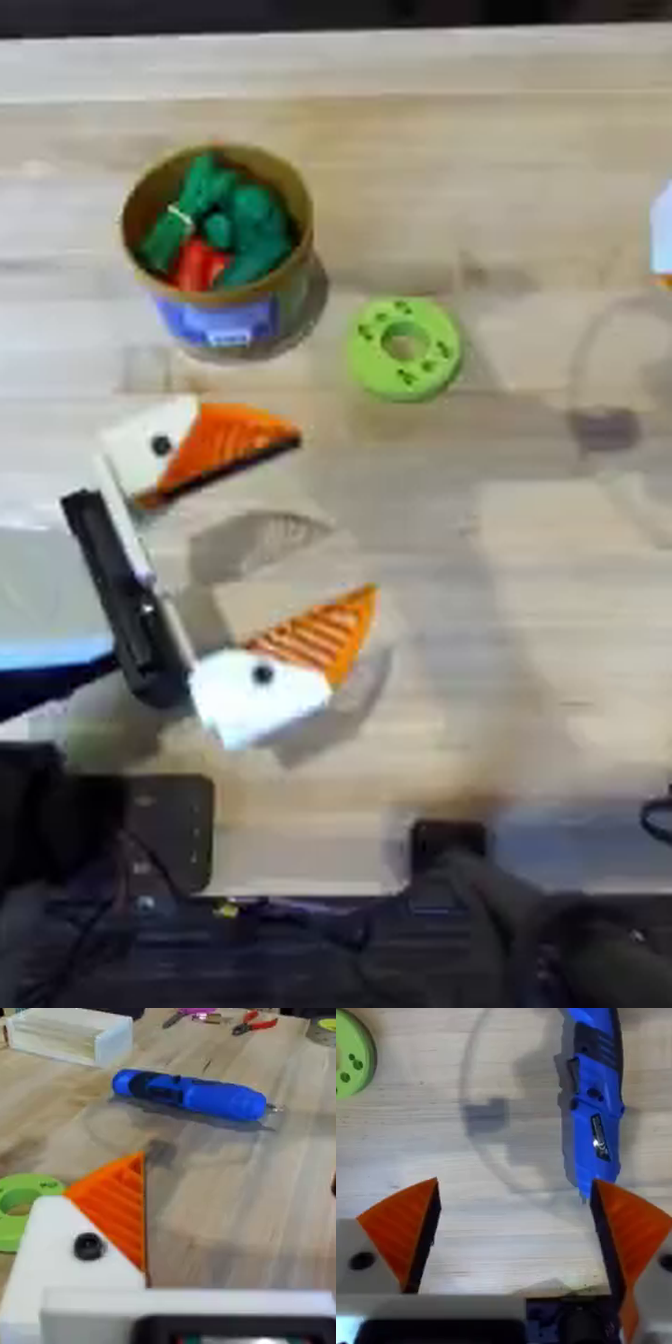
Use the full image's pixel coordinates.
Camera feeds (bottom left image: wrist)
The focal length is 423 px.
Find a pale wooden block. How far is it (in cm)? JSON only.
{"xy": [69, 1033], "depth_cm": 68.7}
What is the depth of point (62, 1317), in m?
0.104
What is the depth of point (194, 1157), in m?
0.481
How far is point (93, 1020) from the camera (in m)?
0.711
